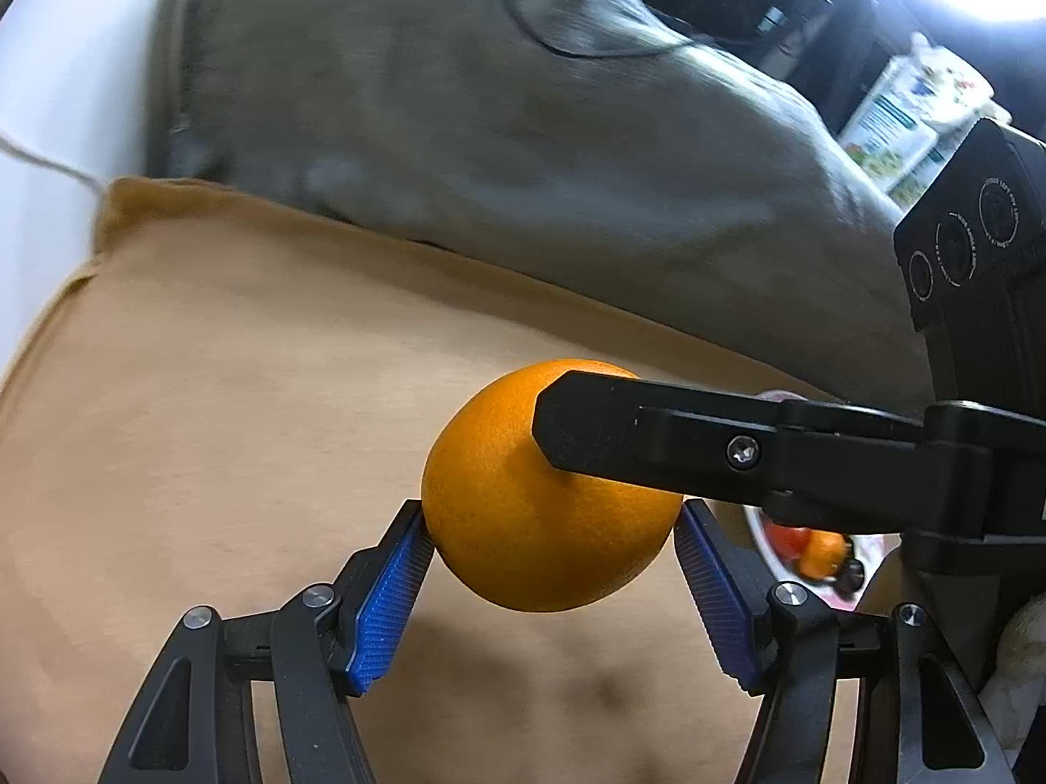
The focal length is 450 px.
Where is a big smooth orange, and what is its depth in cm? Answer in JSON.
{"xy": [537, 538], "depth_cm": 8.8}
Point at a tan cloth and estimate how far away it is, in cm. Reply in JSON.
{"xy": [227, 407], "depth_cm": 17.6}
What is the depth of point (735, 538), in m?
0.26
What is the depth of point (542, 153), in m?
0.21
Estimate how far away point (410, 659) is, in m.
0.16
